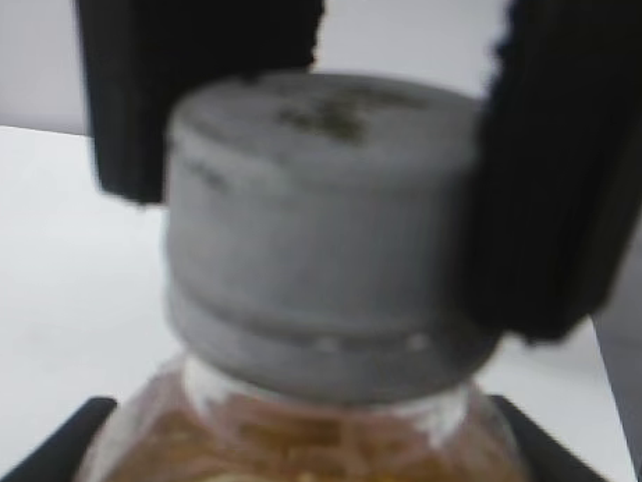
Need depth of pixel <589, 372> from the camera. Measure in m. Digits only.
0.385
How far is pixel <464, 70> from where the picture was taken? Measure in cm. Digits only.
62.0
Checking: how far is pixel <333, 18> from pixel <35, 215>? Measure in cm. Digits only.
31.3
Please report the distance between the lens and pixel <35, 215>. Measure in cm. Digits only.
51.3
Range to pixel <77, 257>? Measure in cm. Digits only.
45.9
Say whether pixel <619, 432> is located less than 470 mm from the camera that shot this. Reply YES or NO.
YES
